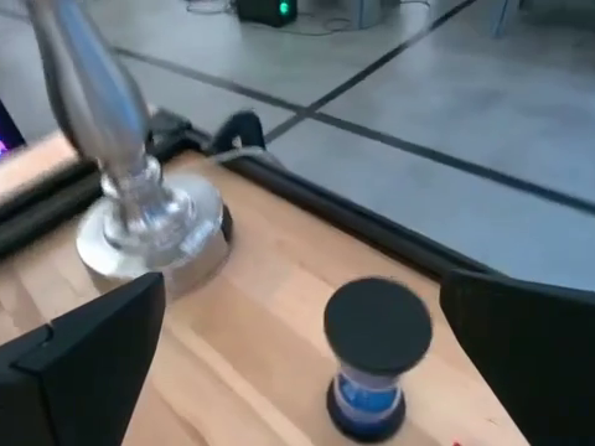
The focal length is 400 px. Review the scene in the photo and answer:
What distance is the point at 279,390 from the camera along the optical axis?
25.8 cm

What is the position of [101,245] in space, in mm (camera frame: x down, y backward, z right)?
(18, -313, -158)

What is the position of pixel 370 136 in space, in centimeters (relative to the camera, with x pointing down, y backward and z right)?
(-41.6, -197.1, 34.7)

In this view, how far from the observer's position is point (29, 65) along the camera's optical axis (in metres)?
3.005

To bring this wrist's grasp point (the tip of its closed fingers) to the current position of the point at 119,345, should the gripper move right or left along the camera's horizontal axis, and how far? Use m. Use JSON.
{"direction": "left", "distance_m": 0.039}

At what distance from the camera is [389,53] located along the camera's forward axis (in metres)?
2.621

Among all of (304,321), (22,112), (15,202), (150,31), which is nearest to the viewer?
(304,321)

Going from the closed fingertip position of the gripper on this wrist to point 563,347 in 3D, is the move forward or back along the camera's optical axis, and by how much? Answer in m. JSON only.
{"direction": "back", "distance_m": 0.037}

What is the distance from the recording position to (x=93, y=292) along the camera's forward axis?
1.066 feet

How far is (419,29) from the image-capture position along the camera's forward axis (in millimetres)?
2853

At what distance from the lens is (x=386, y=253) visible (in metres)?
0.333

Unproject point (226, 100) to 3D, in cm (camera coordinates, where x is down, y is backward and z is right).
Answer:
(-74.1, -241.6, -43.4)

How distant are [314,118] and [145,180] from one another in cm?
193.8

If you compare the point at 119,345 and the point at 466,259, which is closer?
the point at 119,345

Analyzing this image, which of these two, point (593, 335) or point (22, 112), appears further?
point (22, 112)

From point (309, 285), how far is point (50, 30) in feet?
0.784

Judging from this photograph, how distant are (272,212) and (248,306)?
10.5 centimetres

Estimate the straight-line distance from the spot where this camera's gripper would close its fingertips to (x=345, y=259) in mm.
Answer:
225

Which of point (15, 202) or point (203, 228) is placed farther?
point (15, 202)

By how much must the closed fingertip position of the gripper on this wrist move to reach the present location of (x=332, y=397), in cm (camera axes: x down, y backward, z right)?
(8.7, -13.6, 1.8)

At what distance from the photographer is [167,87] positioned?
263.7cm

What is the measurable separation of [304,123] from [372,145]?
414 mm

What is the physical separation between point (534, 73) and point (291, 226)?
2.394 metres

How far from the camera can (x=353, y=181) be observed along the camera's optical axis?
1.748 metres

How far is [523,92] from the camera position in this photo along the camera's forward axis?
6.917 feet

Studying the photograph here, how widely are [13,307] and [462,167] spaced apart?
172.1 centimetres

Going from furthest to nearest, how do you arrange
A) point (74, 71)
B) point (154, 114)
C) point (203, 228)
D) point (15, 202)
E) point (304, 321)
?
1. point (154, 114)
2. point (15, 202)
3. point (203, 228)
4. point (304, 321)
5. point (74, 71)
